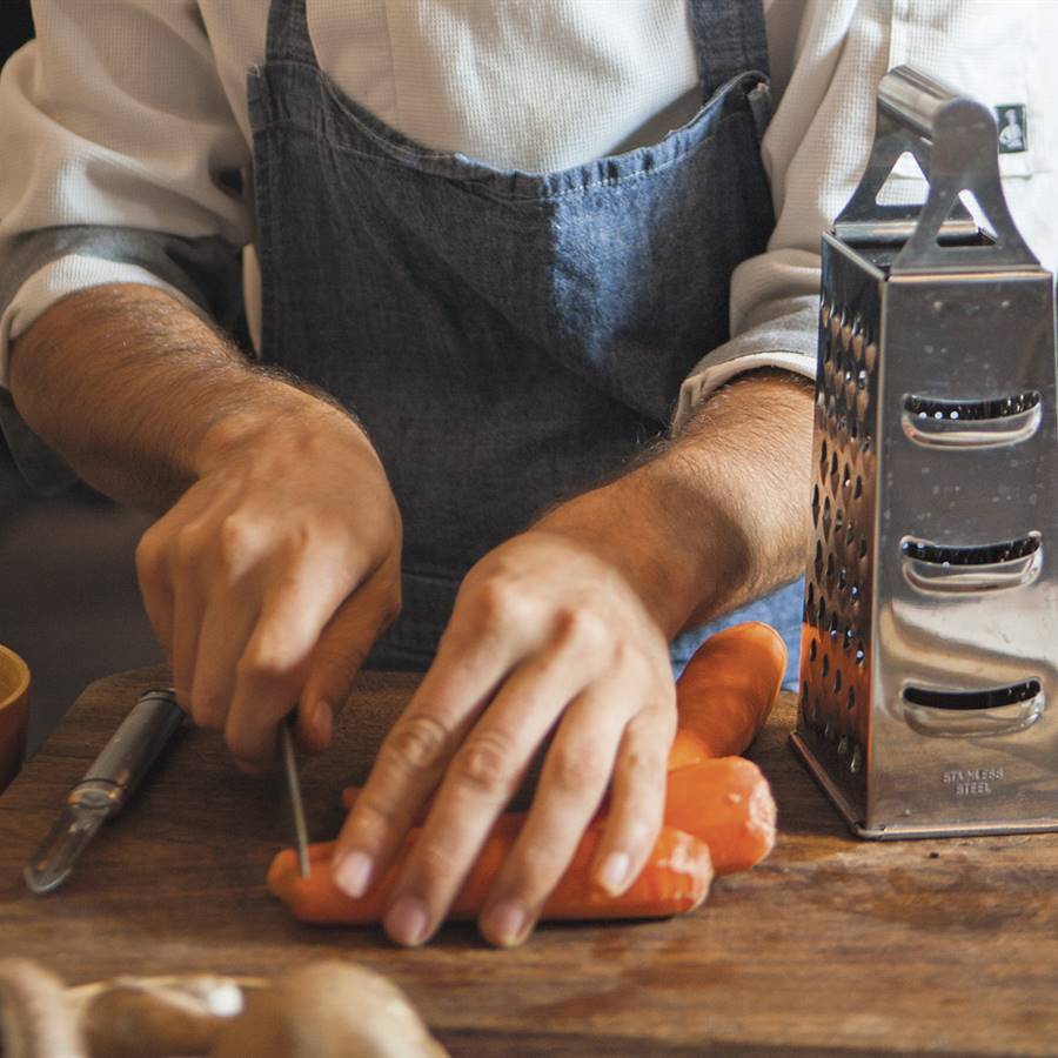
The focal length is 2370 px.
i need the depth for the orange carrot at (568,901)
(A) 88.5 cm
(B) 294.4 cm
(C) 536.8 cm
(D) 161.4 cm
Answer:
A
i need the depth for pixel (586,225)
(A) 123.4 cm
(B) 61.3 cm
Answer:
A
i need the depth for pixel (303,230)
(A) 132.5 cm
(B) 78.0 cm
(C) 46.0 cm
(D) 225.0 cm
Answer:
A
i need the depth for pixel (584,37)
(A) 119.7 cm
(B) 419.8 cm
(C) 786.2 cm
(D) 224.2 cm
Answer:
A
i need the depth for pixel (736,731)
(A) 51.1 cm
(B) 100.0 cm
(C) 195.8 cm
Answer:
B
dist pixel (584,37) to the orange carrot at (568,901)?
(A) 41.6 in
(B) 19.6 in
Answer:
B
